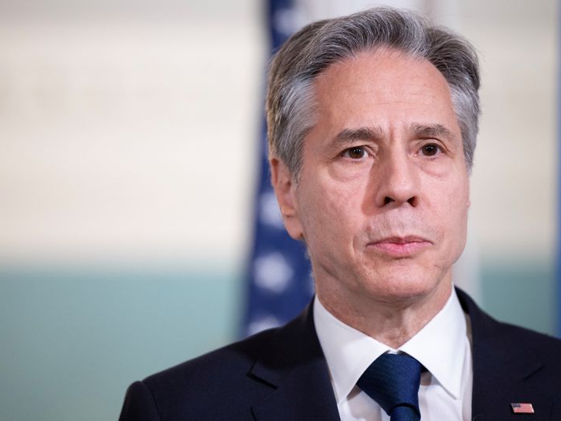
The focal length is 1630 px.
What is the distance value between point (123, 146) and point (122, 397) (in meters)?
1.30

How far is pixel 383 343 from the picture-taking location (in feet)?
13.3

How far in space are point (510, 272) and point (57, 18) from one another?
8.98 ft

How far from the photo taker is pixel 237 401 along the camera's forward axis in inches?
162

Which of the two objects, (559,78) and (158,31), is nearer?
(559,78)

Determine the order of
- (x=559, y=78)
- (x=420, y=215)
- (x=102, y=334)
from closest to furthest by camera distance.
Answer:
(x=420, y=215) < (x=559, y=78) < (x=102, y=334)

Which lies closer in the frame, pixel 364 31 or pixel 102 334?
pixel 364 31

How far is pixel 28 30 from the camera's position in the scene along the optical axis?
28.4 feet

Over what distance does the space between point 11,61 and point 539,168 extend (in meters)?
2.85

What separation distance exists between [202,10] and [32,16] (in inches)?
35.4

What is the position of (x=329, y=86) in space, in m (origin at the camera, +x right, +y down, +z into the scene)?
(0.12, -0.32, 4.16)

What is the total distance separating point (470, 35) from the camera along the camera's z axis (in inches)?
337

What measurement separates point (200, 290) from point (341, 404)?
4.56 meters

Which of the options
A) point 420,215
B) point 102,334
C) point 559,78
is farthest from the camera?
point 102,334

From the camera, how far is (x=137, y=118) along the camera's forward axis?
28.2ft

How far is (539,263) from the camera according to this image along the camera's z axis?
27.9 feet

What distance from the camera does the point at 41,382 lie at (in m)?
8.36

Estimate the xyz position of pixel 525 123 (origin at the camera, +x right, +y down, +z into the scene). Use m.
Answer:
(1.29, -0.46, 8.60)

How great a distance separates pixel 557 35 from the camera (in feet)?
28.3

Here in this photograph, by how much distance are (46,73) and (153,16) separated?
2.11ft

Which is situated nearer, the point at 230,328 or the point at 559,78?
the point at 559,78

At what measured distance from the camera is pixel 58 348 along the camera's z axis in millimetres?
8393

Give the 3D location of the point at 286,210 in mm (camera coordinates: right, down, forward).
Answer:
(17, 0, 4496)
